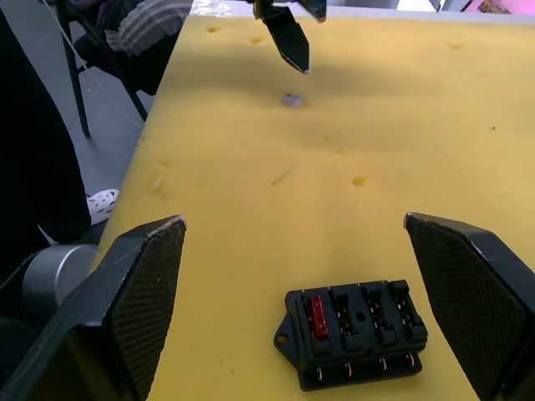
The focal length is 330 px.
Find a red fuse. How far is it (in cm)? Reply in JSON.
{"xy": [320, 332], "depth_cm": 15.1}
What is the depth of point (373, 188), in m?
0.249
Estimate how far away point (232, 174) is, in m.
0.251
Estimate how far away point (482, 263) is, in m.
0.068
